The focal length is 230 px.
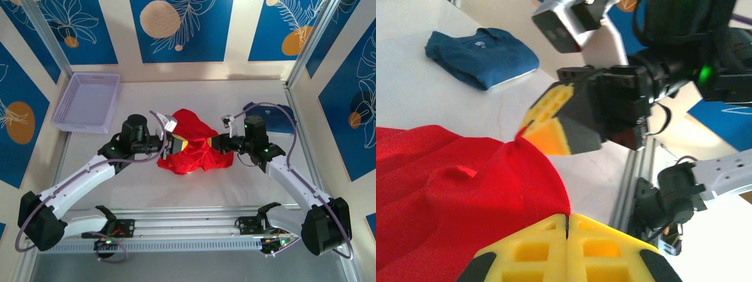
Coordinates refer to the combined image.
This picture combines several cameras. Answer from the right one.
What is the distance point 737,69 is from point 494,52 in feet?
1.543

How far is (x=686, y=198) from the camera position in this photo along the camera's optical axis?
37.7 centimetres

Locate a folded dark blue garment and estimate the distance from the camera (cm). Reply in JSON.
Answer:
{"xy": [482, 53], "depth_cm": 50.0}

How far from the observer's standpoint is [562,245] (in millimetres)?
67

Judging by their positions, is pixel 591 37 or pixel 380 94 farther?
pixel 380 94

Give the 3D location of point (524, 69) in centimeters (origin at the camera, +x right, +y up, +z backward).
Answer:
(-10.1, 17.6, -57.1)

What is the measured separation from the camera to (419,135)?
0.976 feet

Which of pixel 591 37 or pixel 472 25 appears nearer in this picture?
pixel 591 37

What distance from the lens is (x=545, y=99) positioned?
0.675 feet

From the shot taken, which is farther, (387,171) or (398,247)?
(387,171)

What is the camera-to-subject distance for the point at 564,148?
0.183 meters

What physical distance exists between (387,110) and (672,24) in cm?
41.4

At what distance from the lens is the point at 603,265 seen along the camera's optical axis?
5.8cm

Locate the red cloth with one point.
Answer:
[464,200]

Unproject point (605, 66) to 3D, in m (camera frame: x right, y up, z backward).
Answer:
(0.036, 0.066, -0.205)

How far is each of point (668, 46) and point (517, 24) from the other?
58.7 cm

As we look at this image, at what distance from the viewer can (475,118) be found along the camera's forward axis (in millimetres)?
439

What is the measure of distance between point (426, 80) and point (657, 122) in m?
0.609

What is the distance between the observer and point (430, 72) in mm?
457
